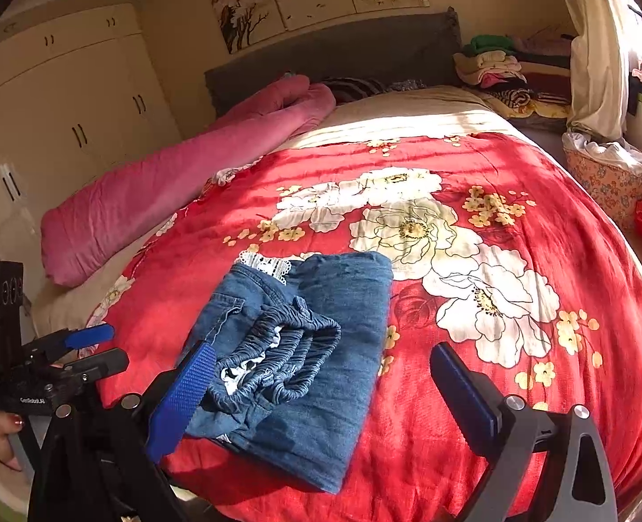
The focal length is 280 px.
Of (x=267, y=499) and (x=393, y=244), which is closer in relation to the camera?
(x=267, y=499)

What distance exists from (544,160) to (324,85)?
1.46 meters

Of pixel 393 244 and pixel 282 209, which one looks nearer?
pixel 393 244

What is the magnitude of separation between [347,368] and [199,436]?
5.48 inches

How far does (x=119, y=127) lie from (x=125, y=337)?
2621mm

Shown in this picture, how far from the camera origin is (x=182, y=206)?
73.7 centimetres

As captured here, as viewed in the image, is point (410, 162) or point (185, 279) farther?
point (410, 162)

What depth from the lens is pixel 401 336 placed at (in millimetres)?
232

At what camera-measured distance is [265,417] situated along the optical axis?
196 millimetres

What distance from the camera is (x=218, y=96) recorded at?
204.1 cm

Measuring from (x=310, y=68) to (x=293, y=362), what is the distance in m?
2.17

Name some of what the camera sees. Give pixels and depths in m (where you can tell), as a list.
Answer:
- rolled pink blanket (156,190): 0.676 m
- wardrobe (57,110)

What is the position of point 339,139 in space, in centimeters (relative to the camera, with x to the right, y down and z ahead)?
(5.9, -38.2, 80.1)

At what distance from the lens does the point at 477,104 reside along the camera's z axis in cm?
91.5

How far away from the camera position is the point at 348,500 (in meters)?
0.15

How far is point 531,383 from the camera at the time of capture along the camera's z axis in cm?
15.6

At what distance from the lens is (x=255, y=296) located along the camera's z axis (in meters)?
0.27

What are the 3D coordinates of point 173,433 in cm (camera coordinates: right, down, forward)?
(-4.9, 5.7, 6.8)
